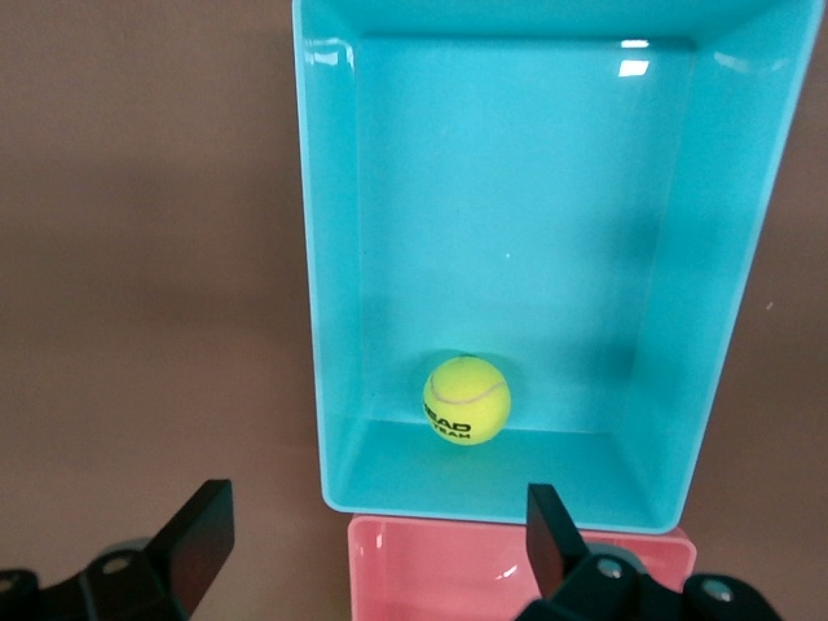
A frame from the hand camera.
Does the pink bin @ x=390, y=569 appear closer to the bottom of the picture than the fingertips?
yes
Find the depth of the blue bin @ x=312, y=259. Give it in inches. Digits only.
11.3
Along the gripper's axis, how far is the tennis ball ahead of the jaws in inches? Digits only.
7.7
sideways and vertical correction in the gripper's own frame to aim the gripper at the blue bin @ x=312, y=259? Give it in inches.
left by 1.9 and up by 3.0
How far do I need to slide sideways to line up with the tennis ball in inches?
right by 1.9
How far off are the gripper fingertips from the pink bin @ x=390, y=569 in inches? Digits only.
15.3
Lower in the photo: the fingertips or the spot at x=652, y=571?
the spot at x=652, y=571
